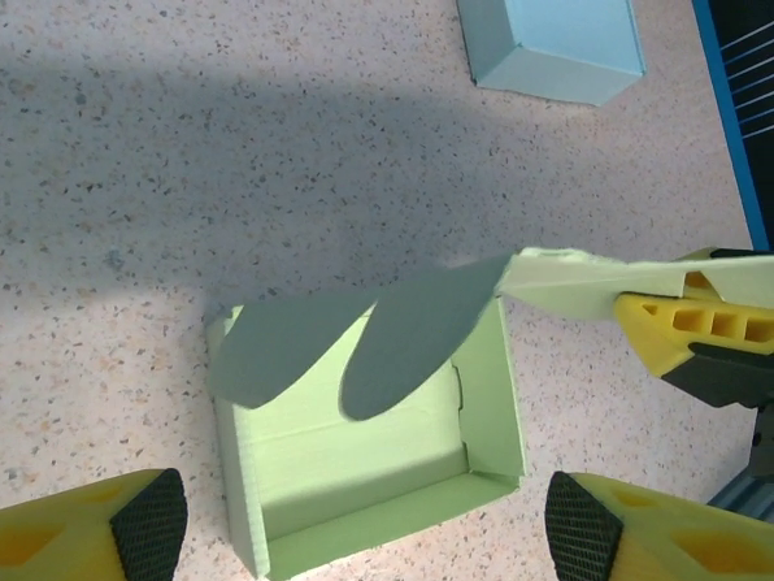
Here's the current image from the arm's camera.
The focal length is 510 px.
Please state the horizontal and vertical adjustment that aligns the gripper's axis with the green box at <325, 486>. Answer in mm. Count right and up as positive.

(-20, -120)

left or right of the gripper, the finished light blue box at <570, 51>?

right

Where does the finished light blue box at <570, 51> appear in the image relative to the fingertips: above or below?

above

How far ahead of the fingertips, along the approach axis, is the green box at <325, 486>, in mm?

117

